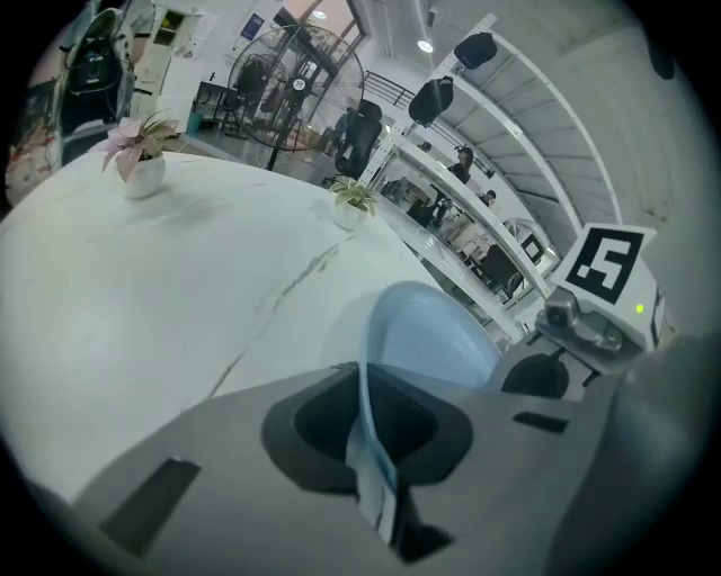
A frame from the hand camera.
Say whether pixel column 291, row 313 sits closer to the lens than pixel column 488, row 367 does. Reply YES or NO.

YES

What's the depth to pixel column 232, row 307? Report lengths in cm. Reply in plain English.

That's 10.1 centimeters.

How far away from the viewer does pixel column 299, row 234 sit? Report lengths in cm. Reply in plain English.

Around 19.9 centimeters.

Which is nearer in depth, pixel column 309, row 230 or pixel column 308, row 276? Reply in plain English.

Pixel column 308, row 276, by the look of it.

